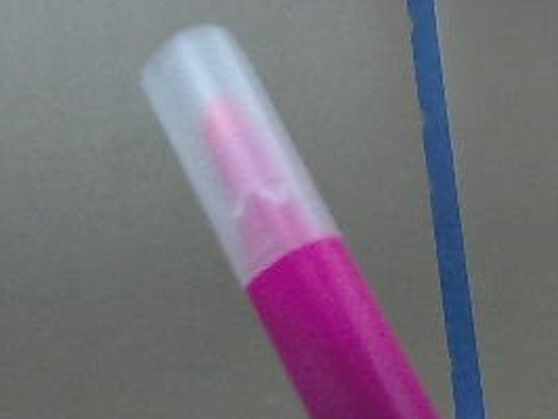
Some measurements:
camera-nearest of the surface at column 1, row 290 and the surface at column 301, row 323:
surface at column 301, row 323
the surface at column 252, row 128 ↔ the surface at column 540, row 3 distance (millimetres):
228
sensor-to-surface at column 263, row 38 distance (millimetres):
358
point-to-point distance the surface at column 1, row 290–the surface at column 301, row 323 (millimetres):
228
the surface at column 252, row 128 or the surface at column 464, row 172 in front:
surface at column 252, row 128
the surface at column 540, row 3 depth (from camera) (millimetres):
353
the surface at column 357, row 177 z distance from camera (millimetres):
347
